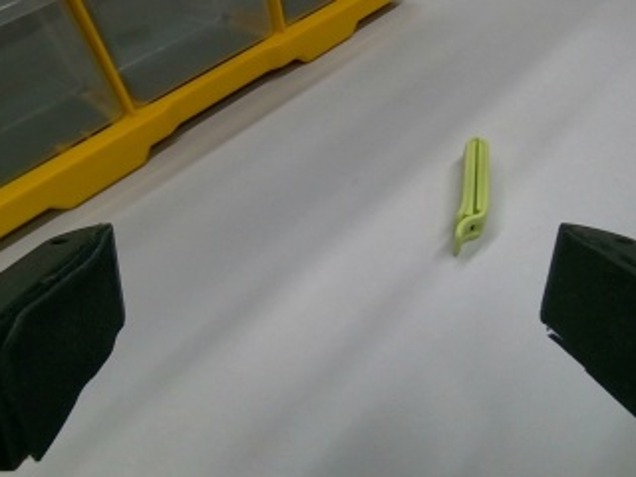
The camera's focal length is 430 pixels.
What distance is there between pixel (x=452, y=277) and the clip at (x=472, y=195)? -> 38 mm
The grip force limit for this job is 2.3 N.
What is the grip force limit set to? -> 2.3 N
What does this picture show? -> A robot gripper's two dark fingers are over a pale surface with a small green plastic clip on it and a yellow-framed organizer with clear drawers at the upper left.
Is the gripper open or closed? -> The gripper is open.
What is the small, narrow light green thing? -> A plastic bag clip
